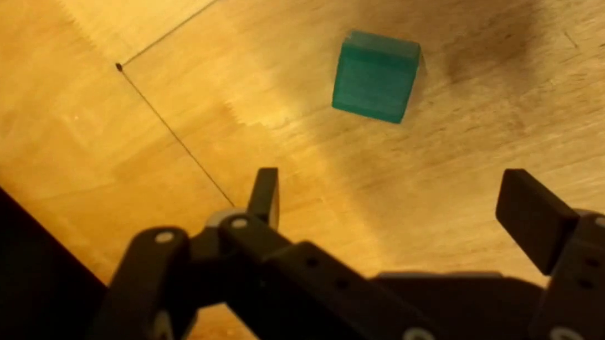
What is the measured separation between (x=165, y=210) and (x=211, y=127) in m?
0.113

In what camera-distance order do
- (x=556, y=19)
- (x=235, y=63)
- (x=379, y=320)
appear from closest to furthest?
(x=379, y=320) < (x=556, y=19) < (x=235, y=63)

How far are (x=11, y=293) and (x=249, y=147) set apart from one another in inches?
11.92

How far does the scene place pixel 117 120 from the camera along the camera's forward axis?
1.081 feet

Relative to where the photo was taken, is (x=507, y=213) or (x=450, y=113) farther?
(x=450, y=113)

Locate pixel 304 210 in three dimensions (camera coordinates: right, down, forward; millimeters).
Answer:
(2, 32, 325)

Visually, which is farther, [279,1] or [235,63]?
[235,63]

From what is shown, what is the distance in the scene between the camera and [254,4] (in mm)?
244

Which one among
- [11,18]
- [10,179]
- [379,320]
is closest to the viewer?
[379,320]

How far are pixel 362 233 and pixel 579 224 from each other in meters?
0.215

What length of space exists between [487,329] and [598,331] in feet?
0.060

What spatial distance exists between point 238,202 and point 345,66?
0.578 feet

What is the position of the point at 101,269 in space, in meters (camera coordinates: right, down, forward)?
(-0.224, 0.111, 0.465)

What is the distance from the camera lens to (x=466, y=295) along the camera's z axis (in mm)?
88

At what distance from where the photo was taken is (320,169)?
29.8cm

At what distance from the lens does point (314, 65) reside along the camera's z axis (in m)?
0.254

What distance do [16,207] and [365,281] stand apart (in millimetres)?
476

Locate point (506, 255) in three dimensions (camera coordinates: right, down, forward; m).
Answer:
(0.149, 0.063, 0.292)

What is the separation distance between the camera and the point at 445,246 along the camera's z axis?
0.304 m

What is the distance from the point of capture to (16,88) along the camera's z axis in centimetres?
34.2

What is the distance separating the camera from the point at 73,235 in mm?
443

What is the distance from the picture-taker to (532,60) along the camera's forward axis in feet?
0.709

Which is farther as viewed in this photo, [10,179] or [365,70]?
[10,179]
